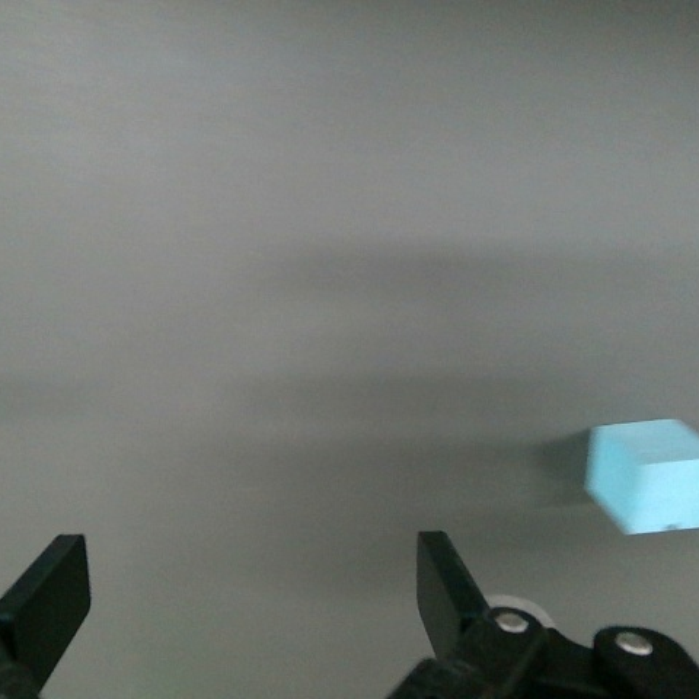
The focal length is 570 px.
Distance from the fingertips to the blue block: 34.2 centimetres.
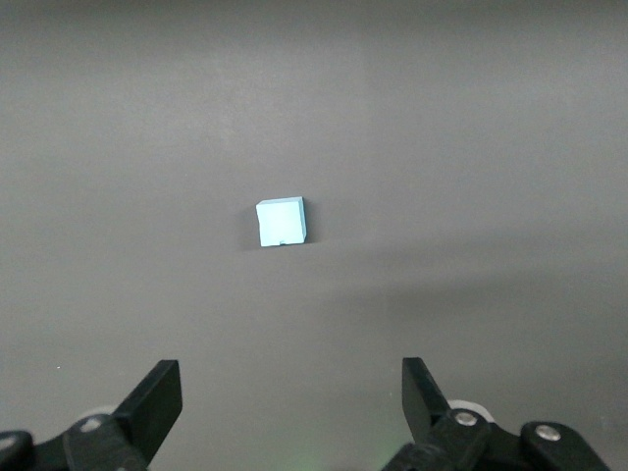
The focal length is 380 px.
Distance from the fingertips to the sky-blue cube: 37.9 centimetres.
